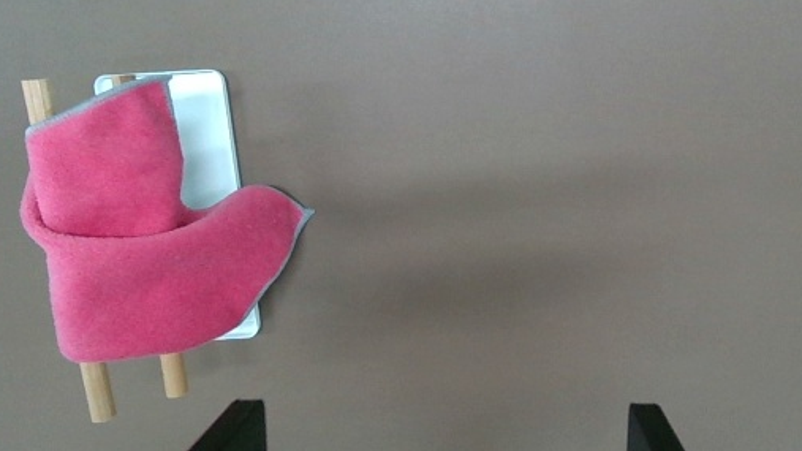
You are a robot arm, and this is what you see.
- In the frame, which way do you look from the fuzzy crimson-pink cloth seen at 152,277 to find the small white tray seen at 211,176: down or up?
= up
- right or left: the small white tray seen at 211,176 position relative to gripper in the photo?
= left
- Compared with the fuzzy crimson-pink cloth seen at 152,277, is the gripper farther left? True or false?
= False
